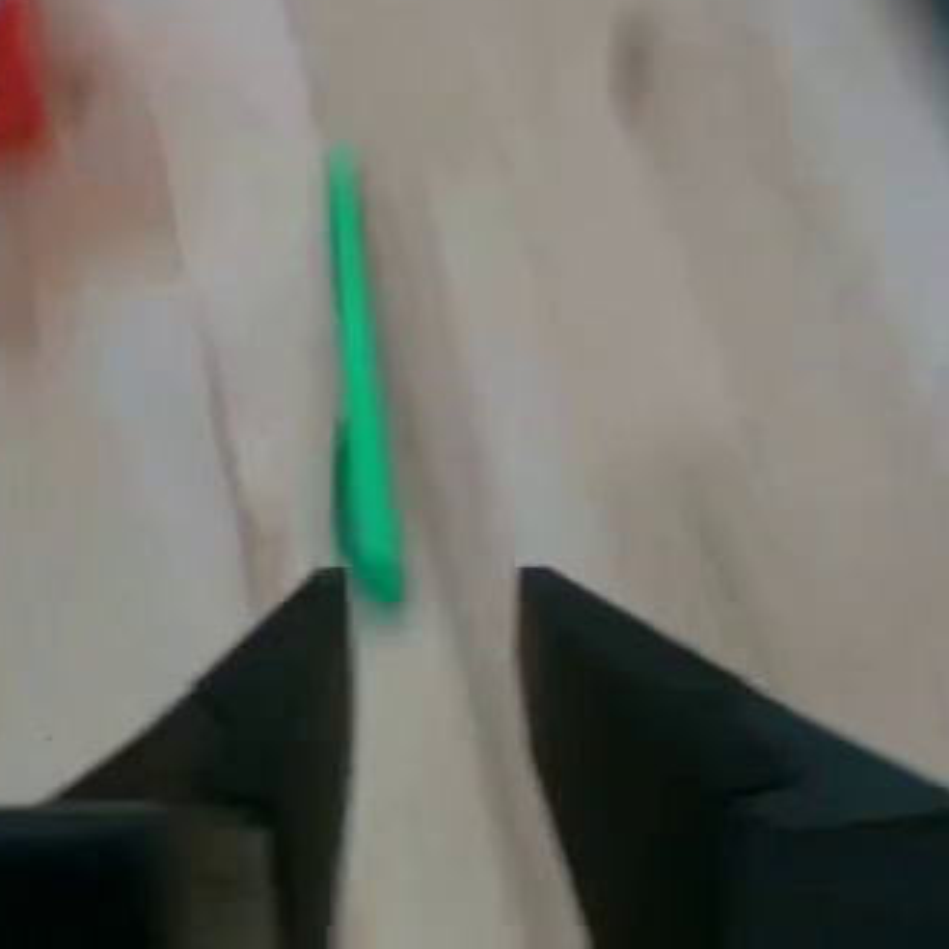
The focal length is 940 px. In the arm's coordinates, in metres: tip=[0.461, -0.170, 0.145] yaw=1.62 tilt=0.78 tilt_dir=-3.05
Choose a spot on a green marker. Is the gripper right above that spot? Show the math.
Green marker: at (366, 470)
Spot straight below the gripper: (403, 746)
Error right in the image ≈ -0.008 m
Error up in the image ≈ 0.074 m
Image right, in the arm's axes = (cos(yaw), sin(yaw)) = (cos(1.62), sin(1.62)) = (-0.049, 0.999)
Image up, in the arm's axes = (-sin(yaw), cos(yaw)) = (-0.999, -0.049)
Move = error right × image right + error up × image up = -0.008 × (-0.049, 0.999) + 0.074 × (-0.999, -0.049) = (-0.074, -0.012) m
Goal = tip + move = (0.461, -0.170) + (-0.074, -0.012) = (0.387, -0.182) m
Distance to move = √((-0.074)² + (-0.012)²) = 0.075 m
Lined up (within 0.02 m)? 0.075 ≥ 0.02, so no
